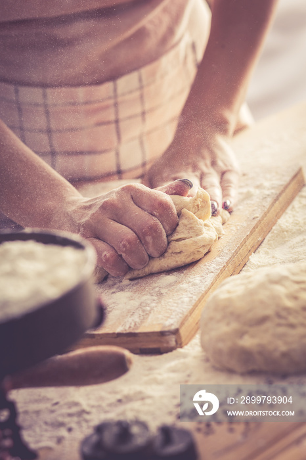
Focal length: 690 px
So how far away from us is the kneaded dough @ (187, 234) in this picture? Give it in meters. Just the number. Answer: 0.770
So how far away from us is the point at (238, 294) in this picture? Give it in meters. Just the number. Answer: 0.620
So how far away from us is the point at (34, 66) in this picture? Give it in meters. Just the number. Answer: 0.903
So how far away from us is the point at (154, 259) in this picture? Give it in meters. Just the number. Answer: 0.779
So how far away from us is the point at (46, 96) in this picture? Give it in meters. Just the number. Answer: 0.927
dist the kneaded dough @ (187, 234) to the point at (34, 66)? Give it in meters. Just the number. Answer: 0.322
